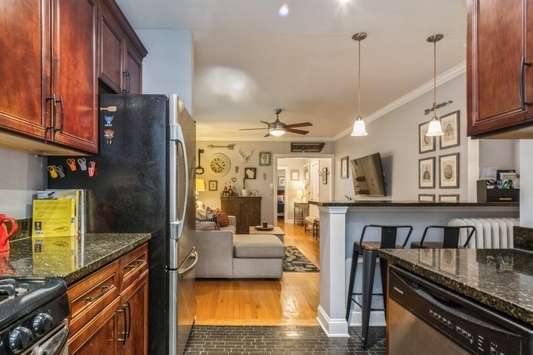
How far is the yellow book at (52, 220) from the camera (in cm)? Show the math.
Opposite edges: (32, 218), (77, 218)
Real span ≈ 25.8 cm
Span in pixels = 77 - 32 = 45 px
Focal length ≈ 280 px
Distance = focal length · real span / span in pixels = 280 · 25.8 / 45 = 160.5 cm
